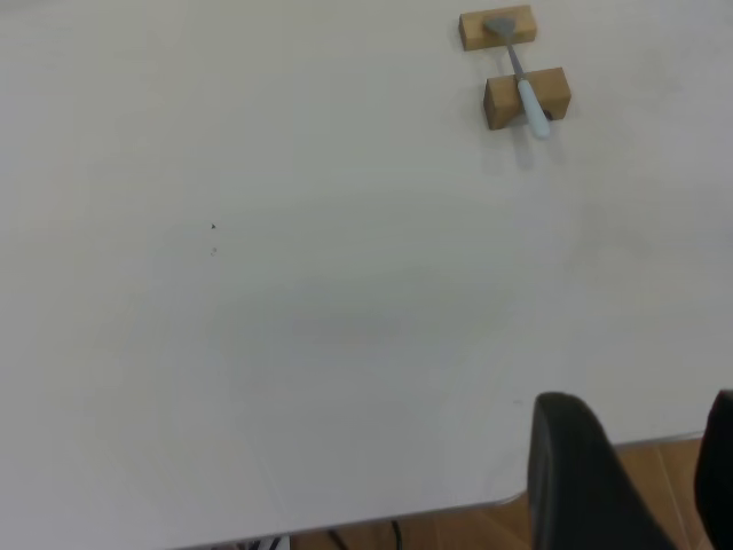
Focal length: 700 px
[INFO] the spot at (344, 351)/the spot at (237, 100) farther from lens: spot at (237, 100)
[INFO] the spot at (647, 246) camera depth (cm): 52.7
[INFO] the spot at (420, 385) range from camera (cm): 49.1
